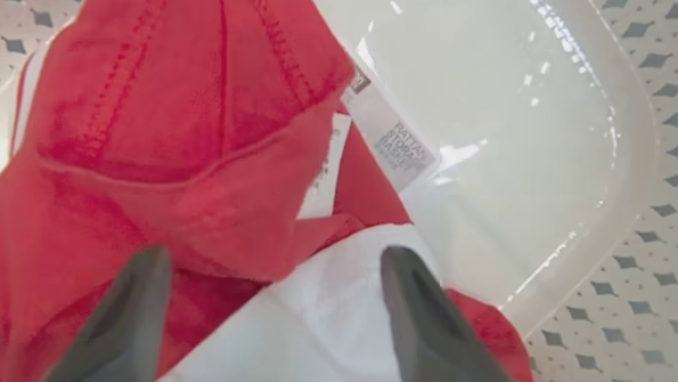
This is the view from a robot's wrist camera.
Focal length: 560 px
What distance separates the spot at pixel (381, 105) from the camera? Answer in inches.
8 inches
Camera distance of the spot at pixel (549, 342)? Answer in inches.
7 inches
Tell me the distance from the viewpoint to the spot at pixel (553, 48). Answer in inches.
8 inches
